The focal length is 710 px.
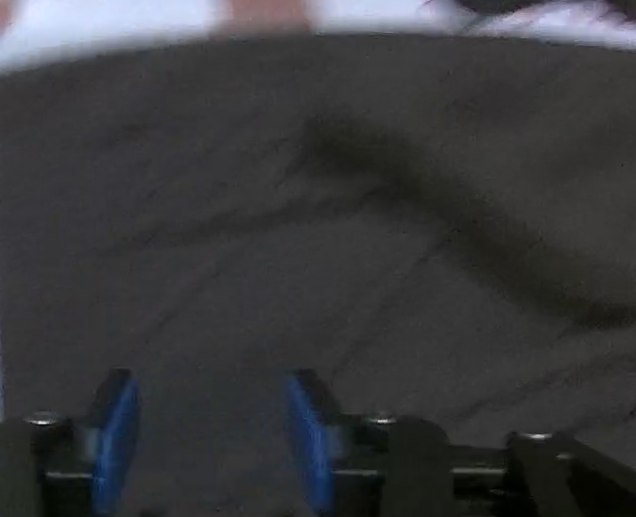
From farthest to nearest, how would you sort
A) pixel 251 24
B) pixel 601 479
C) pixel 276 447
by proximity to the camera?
pixel 251 24 > pixel 276 447 > pixel 601 479

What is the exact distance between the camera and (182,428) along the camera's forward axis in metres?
0.22

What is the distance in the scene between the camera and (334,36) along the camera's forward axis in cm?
37.3

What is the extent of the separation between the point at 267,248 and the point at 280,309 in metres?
0.03

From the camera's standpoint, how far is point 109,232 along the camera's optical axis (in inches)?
10.87

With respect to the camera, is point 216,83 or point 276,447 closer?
point 276,447

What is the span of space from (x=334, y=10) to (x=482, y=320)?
9.54 inches

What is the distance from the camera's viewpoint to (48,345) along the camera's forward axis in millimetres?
238

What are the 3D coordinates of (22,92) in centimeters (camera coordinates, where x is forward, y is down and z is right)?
(32.6, -8.4, -14.7)

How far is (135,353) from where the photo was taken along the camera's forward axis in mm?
241

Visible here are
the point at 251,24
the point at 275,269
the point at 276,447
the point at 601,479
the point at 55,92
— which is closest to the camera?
the point at 601,479

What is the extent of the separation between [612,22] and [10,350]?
45.7 cm

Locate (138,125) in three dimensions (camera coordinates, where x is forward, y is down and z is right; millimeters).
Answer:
(318, -62, -83)

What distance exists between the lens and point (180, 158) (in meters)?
0.31

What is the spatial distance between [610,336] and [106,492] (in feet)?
0.71

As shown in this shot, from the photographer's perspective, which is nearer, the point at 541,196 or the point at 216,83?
the point at 541,196

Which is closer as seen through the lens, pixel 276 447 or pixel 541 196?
pixel 276 447

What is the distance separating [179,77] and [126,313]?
0.468 ft

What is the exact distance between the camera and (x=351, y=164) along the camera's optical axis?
31.5 centimetres

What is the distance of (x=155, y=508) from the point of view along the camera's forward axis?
0.20m

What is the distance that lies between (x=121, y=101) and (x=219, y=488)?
7.90 inches

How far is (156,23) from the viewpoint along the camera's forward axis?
38.2 centimetres

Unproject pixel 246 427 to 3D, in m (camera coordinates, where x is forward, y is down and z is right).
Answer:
(0.224, 0.055, -0.022)
